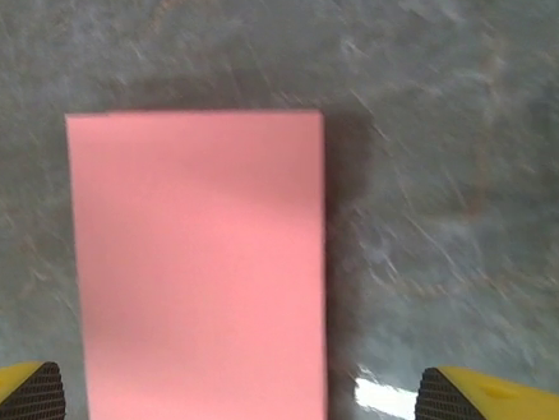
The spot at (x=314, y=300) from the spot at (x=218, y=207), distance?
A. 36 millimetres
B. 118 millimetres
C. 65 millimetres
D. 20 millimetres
A.
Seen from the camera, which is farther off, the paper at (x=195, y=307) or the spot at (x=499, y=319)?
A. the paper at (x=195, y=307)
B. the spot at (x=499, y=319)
A.
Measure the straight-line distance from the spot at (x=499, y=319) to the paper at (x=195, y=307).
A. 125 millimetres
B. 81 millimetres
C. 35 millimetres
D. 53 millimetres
B.
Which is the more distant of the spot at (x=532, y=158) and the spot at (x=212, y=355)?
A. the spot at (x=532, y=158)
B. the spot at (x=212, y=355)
B.
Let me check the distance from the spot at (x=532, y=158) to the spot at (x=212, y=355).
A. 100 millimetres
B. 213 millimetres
A.
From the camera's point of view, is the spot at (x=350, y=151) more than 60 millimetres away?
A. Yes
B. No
A.
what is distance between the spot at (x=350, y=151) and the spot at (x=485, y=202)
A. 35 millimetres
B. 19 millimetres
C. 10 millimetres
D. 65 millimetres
A.
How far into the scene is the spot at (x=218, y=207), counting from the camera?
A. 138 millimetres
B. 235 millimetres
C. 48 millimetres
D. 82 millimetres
A.
